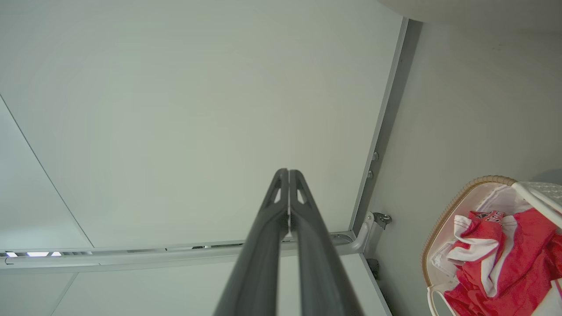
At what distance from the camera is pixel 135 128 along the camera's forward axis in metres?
0.683

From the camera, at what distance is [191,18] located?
0.555 meters

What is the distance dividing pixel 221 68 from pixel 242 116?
157 mm

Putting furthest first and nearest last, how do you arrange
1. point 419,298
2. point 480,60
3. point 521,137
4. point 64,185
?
point 64,185
point 419,298
point 480,60
point 521,137

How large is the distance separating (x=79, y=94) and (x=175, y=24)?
0.361 metres

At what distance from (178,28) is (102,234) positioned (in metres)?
0.895

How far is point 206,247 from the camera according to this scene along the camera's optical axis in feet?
3.161

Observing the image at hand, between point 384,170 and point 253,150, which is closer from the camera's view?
point 253,150

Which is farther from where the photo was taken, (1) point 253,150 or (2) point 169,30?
(1) point 253,150

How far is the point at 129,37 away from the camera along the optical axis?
0.559 metres

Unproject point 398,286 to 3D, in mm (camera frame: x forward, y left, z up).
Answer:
(773, -430, -473)

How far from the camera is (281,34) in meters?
0.591

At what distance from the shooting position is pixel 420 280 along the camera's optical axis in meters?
0.657

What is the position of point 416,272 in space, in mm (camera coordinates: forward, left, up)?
(679, -435, -372)

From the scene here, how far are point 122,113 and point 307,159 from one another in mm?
623

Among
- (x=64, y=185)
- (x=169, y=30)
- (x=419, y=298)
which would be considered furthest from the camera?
(x=64, y=185)

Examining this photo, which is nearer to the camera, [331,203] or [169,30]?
[169,30]

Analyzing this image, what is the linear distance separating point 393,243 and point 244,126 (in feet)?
2.281

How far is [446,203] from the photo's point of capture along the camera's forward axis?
0.562m

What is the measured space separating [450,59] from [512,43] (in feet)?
0.482

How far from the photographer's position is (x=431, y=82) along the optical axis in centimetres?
59.9

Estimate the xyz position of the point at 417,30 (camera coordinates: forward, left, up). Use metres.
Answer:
(0.632, -0.411, 0.383)

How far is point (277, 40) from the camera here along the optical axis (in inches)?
23.55
